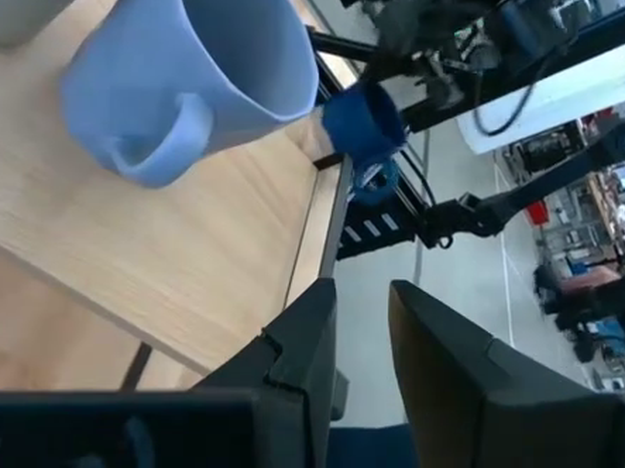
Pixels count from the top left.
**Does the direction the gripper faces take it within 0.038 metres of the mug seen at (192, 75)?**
no

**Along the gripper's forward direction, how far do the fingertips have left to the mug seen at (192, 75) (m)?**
0.080 metres

